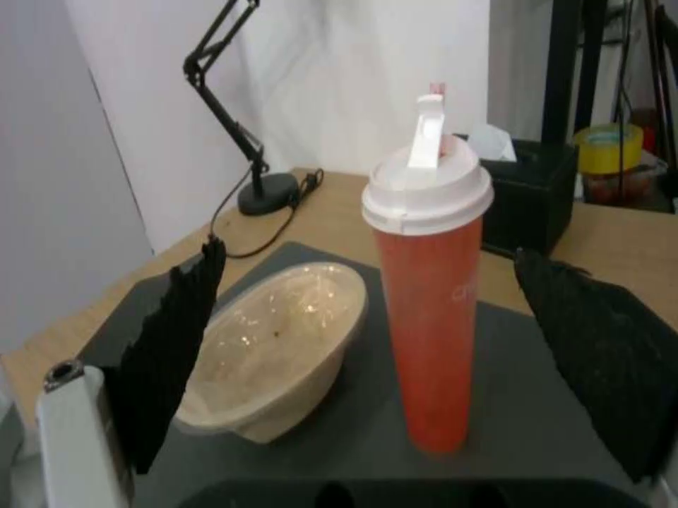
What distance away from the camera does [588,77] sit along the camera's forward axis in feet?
3.46

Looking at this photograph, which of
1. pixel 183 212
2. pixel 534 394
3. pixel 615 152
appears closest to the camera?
pixel 534 394

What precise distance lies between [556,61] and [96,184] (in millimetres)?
1147

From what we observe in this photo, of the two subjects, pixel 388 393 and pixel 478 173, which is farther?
pixel 388 393

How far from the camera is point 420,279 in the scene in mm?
232

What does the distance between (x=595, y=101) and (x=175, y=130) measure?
161.9cm

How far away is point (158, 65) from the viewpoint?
95.1cm

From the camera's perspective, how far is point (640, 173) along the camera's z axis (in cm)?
73.4

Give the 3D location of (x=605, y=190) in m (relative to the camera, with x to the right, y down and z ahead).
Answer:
(0.576, -0.105, 0.744)

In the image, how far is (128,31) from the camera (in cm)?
90.3

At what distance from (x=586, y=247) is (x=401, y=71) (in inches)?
16.42

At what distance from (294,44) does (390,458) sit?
0.79m

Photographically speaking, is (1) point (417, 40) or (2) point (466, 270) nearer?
(2) point (466, 270)

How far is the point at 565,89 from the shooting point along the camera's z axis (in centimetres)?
65.7

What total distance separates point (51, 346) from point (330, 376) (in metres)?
0.49

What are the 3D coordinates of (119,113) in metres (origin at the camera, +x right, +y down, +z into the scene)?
(-0.625, -0.298, 0.956)

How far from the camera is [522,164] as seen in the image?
49.1cm

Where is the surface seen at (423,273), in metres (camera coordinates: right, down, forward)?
(0.055, 0.010, 0.229)

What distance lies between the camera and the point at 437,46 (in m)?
0.64

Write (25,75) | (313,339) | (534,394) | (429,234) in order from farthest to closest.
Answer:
1. (25,75)
2. (313,339)
3. (534,394)
4. (429,234)

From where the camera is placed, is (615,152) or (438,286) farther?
(615,152)

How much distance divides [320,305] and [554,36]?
59.1 cm

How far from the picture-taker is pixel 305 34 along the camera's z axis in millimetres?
830
